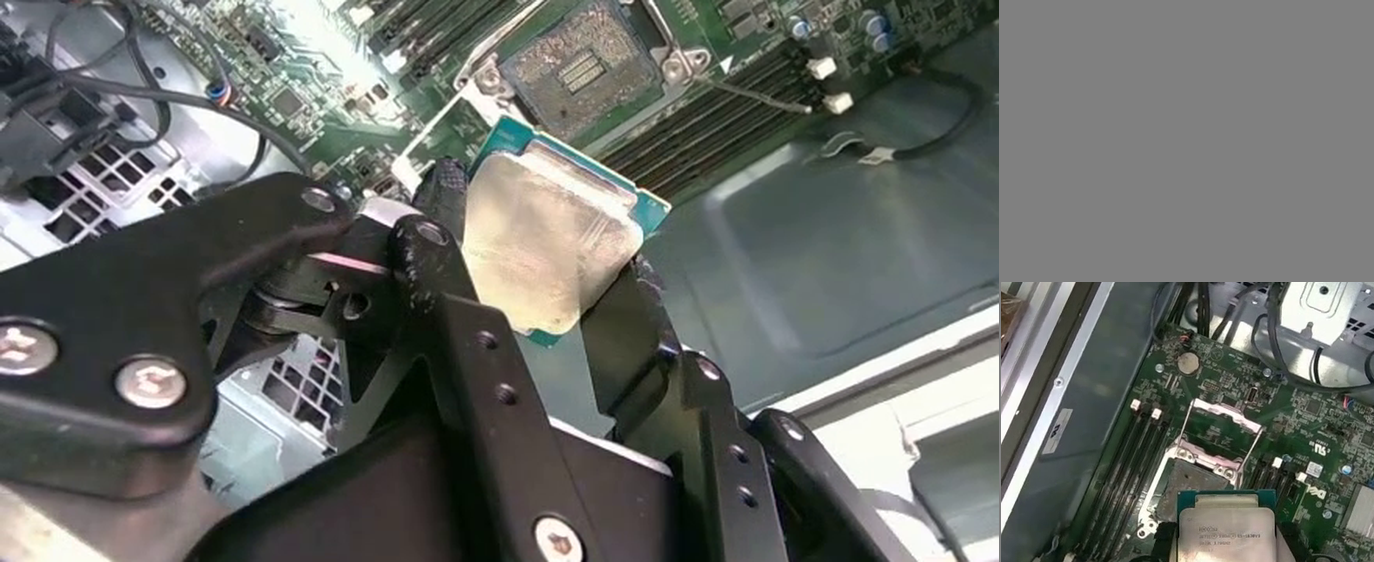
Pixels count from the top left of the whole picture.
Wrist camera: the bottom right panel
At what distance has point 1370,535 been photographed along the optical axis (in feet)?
0.98

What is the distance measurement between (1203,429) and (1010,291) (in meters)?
0.25

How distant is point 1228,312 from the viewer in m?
0.34

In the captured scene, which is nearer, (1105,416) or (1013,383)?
(1105,416)

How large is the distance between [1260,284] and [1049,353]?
0.668 feet

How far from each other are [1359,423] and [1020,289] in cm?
36.5

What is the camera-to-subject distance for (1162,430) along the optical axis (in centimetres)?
31.9

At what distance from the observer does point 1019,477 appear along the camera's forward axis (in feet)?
0.59

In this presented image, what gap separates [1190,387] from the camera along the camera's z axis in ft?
1.06

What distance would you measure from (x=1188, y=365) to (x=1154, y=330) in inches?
1.82

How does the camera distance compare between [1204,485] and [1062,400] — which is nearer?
[1062,400]

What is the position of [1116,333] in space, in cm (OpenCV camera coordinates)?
(-4.6, -5.8, 22.7)

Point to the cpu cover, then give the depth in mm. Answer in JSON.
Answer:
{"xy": [1223, 419], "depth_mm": 319}

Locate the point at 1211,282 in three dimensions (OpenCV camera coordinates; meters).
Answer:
(0.024, -0.140, 0.337)

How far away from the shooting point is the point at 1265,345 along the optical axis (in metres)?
0.33

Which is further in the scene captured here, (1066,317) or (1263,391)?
(1263,391)

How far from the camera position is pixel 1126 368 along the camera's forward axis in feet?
0.96

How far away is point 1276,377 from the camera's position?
0.31 m
